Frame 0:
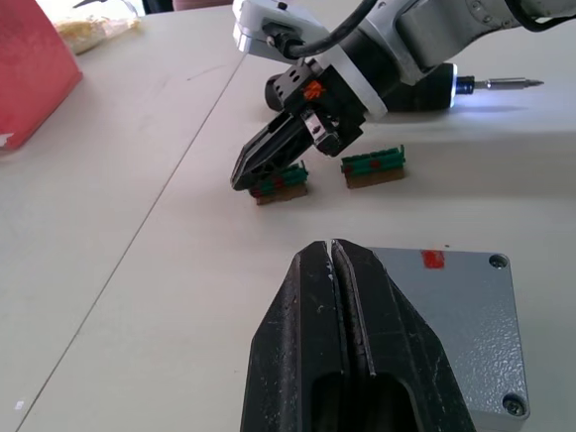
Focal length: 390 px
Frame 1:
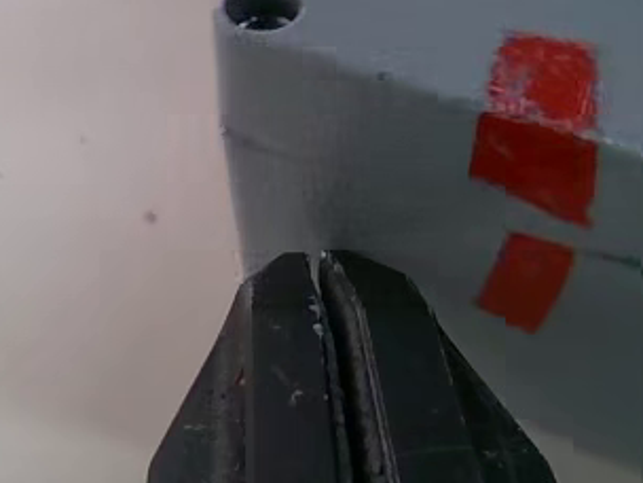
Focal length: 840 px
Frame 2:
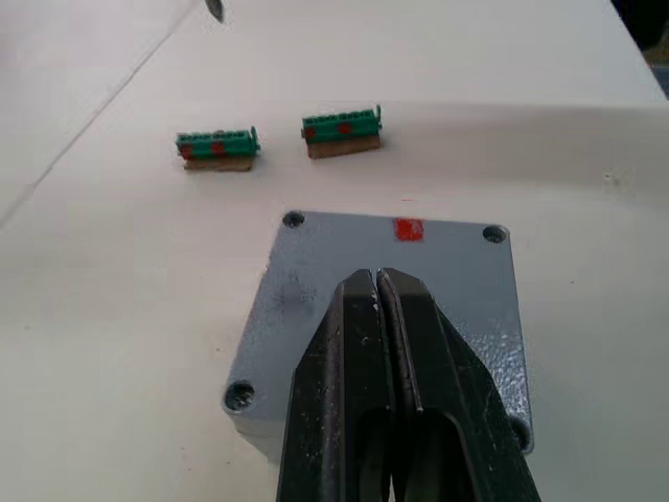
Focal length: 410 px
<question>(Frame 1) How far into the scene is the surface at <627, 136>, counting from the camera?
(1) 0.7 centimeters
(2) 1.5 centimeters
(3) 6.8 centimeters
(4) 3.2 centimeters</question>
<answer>3</answer>
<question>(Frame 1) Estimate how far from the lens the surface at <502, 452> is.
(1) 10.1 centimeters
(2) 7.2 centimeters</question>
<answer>2</answer>
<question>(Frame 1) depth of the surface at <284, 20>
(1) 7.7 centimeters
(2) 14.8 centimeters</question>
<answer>1</answer>
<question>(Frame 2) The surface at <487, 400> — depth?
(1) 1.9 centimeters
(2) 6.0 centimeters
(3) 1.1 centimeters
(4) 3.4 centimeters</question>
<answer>2</answer>
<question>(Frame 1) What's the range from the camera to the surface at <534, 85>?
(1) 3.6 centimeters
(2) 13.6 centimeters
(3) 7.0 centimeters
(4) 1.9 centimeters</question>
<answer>3</answer>
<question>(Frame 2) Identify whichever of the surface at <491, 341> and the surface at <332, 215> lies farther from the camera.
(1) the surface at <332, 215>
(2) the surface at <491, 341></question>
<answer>1</answer>
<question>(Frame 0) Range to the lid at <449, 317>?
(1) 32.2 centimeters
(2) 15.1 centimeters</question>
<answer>2</answer>
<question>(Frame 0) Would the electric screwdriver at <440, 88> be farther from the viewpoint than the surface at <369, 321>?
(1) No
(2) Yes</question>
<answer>2</answer>
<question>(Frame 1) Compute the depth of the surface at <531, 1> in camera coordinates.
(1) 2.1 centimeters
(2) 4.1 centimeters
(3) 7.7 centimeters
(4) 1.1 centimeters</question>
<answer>3</answer>
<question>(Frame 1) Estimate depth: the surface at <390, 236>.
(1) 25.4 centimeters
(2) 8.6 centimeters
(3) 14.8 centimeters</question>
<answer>2</answer>
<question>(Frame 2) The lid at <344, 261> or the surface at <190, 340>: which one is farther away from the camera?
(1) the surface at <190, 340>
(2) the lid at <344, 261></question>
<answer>1</answer>
